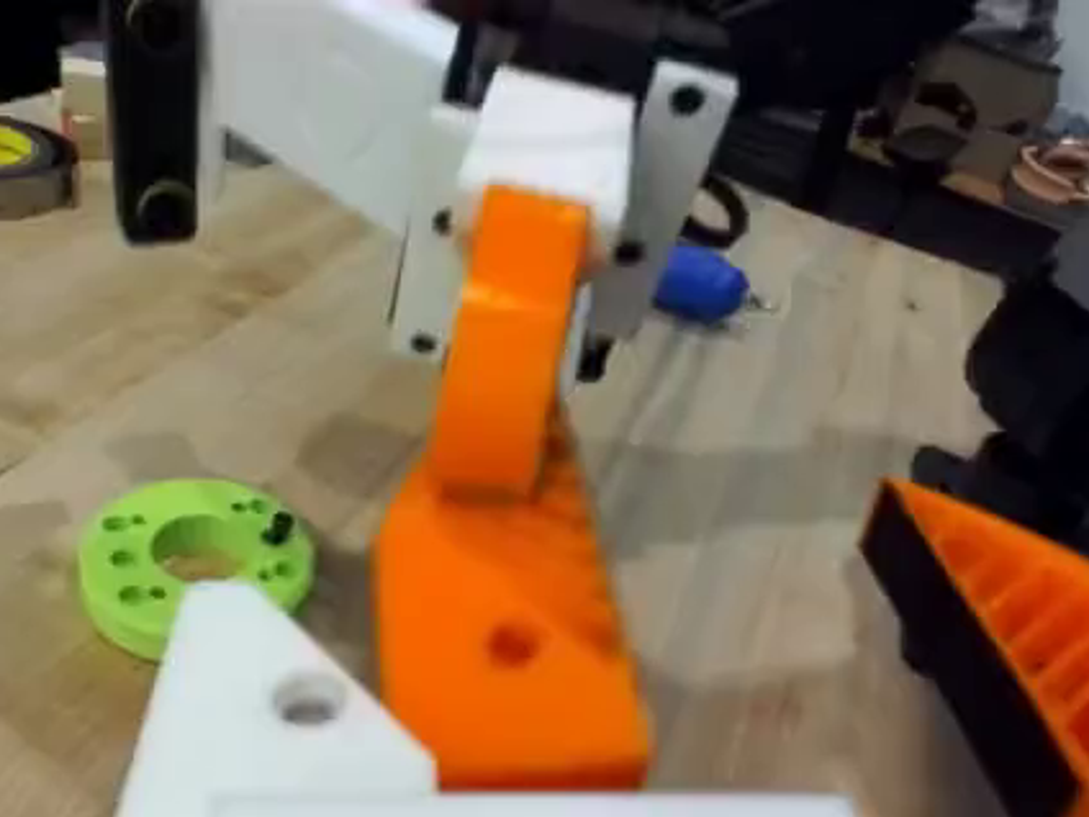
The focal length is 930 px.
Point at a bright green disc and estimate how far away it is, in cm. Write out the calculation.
Location: (199, 527)
Opposite edges: (85, 596), (295, 521)
Size in the image = sqrt((295 - 85)**2 + (596 - 521)**2) = 223 px
Actual size ~ 8.3 cm
Depth = focal length * actual size / size in the image = 930 * 8.3 / 223 = 34.6 cm
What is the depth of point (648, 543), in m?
0.448
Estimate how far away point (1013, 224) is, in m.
1.577
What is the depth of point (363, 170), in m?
0.255
